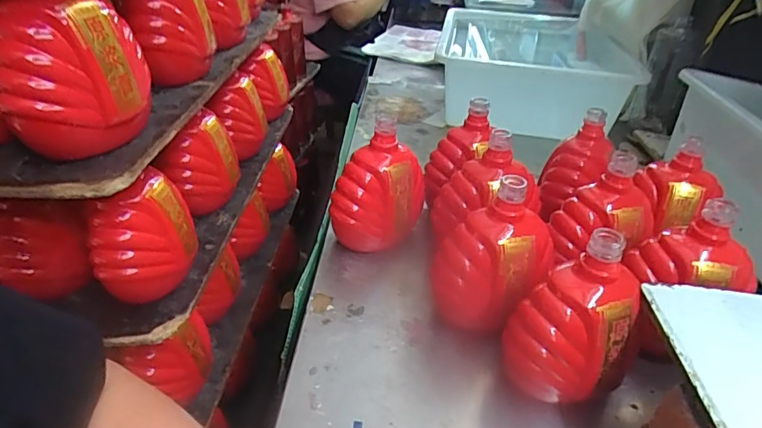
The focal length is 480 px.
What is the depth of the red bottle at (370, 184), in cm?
59.1
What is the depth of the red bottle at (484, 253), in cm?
49.1
